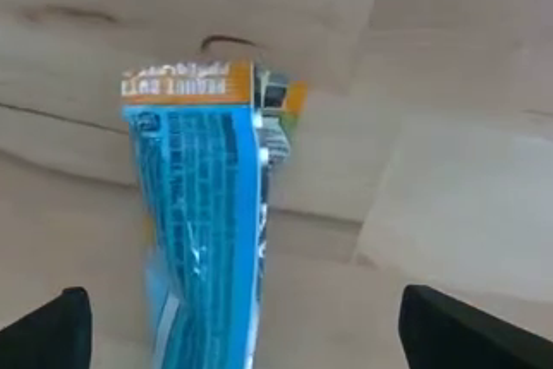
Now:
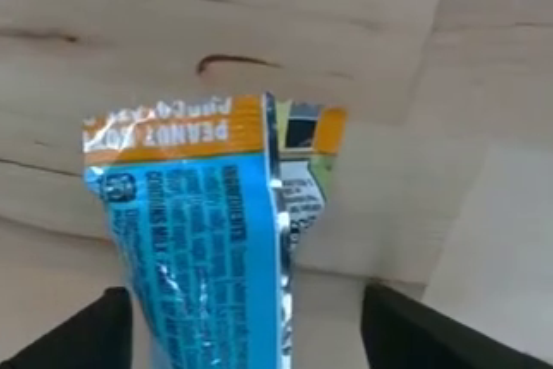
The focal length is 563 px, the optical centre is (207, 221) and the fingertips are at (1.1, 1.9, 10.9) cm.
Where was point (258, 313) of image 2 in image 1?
[244, 220]
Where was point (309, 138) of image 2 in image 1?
[281, 100]
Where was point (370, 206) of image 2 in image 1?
[323, 158]
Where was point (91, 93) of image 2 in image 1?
[120, 60]
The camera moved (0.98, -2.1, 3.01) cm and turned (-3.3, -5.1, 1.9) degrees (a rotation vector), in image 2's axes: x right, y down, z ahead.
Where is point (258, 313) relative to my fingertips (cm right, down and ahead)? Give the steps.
In image 1: (244, 220)
Lens distortion: small
Corrected for the turn = (244, 220) rotated by (3.3, 5.1, -1.9) degrees = (294, 185)
Disparity in y = 185 - 313 = -128 px
Pixels from centre = 185 - 221 = -36 px
Depth = (focal length × move down - pixels from centre × move ahead) / disparity = (563 × (-2.1) - (-36) × 3.01) / (-128) = (-1182.3 - (-108.36)) / (-128) = -1073.94 / (-128) = 8.4 cm
Right of the camera = (x - centre x) × depth / focal length = (258 - 207) × 8.4 / 563 = 0.8 cm
Down from the camera = (y - centre y) × depth / focal length = (313 - 221) × 8.4 / 563 = 1.4 cm
Offset = (right, down, depth) - fingertips = (0.8, 1.4, 8.4) - (1.1, 1.9, 10.9) = (-0.3, -0.5, -2.5) cm
Would the fingertips close on that exact spot? maybe
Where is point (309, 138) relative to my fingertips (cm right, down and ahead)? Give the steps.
In image 1: (281, 100)
Lens distortion: small
Corrected for the turn = (281, 100) rotated by (3.3, 5.1, -1.9) degrees = (329, 60)
Disparity in y = 60 - 138 = -78 px
Pixels from centre = 60 - 221 = -161 px
Depth = (focal length × move down - pixels from centre × move ahead) / disparity = (563 × (-2.1) - (-161) × 3.01) / (-78) = (-1182.3 - (-484.61)) / (-78) = -697.69 / (-78) = 8.9 cm
Right of the camera = (x - centre x) × depth / focal length = (309 - 207) × 8.9 / 563 = 1.6 cm
Down from the camera = (y - centre y) × depth / focal length = (138 - 221) × 8.9 / 563 = -1.3 cm
Offset = (right, down, depth) - fingertips = (1.6, -1.3, 8.9) - (1.1, 1.9, 10.9) = (0.5, -3.2, -2.0) cm
Would the fingertips close on that exact spot? no
